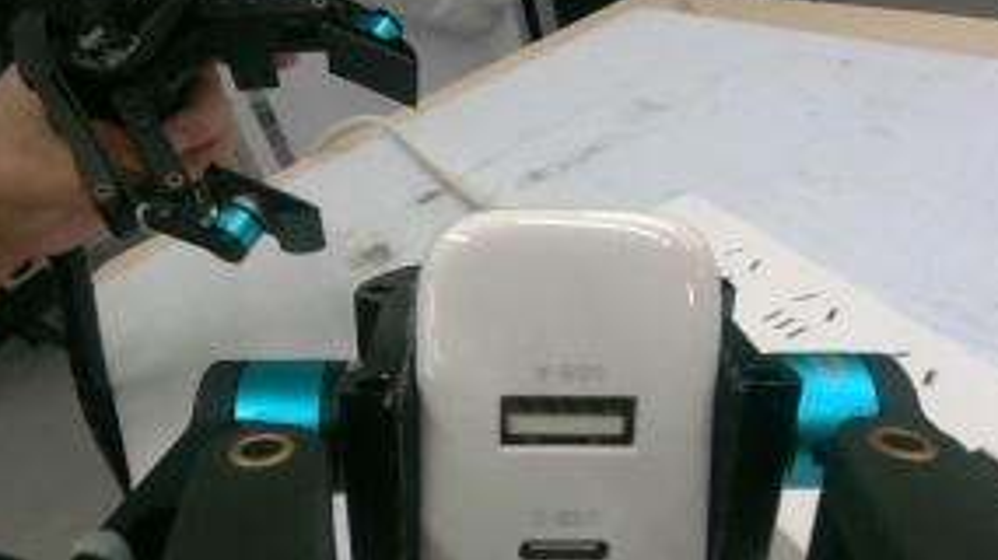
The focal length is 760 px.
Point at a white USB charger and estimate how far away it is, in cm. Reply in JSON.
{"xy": [565, 442], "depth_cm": 9.0}
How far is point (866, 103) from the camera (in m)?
0.42
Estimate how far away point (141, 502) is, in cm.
8.0
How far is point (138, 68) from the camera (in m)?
0.27
